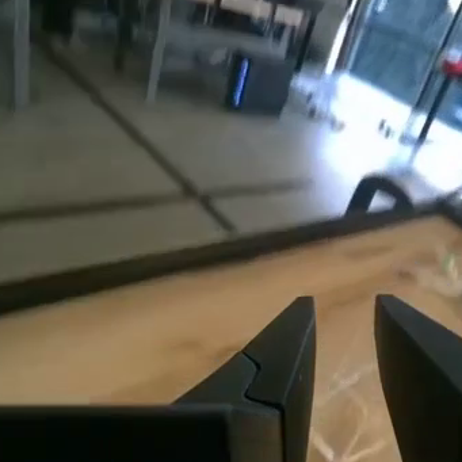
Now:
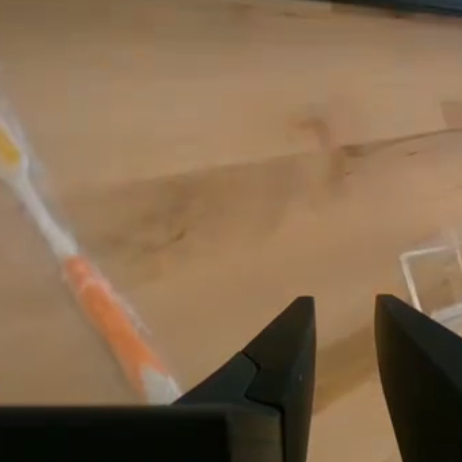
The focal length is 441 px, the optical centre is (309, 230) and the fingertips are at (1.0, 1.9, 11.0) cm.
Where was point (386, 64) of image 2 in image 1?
[244, 289]
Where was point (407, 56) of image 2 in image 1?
[261, 278]
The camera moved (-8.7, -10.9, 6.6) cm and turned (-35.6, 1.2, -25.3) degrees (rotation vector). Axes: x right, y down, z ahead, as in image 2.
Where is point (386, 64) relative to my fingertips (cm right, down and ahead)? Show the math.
Same point in image 1: (244, 289)
Lens distortion: small
With the camera's turn undone = (244, 289) rotated by (35.6, -1.2, 25.3) degrees = (270, -38)
Shift in x = 270 - 386 = -116 px
Pixels from centre = 270 - 309 = -39 px
Depth = (focal length · move right - pixels from centre · move ahead) / shift = (441 · (-8.7) - (-39) · 6.6) / (-116) = (-3836.7 - (-257.4)) / (-116) = -3579.3 / (-116) = 30.9 cm
Right of the camera = (x - centre x) · depth / focal length = (386 - 309) · 30.9 / 441 = 5.4 cm
Down from the camera = (y - centre y) · depth / focal length = (64 - 230) · 30.9 / 441 = -11.6 cm
From the fingertips = (right, down, depth) - fingertips = (5.4, -11.6, 30.9) - (1.0, 1.9, 11.0) = (4.4, -13.5, 19.9) cm
Between the fingers? no
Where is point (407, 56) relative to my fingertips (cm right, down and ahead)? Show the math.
Same point in image 1: (261, 278)
Lens distortion: small
With the camera's turn undone = (261, 278) rotated by (35.6, -1.2, 25.3) degrees = (293, -42)
Shift in x = 293 - 407 = -114 px
Pixels from centre = 293 - 309 = -16 px
Depth = (focal length · move right - pixels from centre · move ahead) / shift = (441 · (-8.7) - (-16) · 6.6) / (-114) = (-3836.7 - (-105.6)) / (-114) = -3731.1 / (-114) = 32.7 cm
Right of the camera = (x - centre x) · depth / focal length = (407 - 309) · 32.7 / 441 = 7.3 cm
Down from the camera = (y - centre y) · depth / focal length = (56 - 230) · 32.7 / 441 = -12.9 cm
From the fingertips = (right, down, depth) - fingertips = (7.3, -12.9, 32.7) - (1.0, 1.9, 11.0) = (6.3, -14.8, 21.7) cm
Between the fingers? no
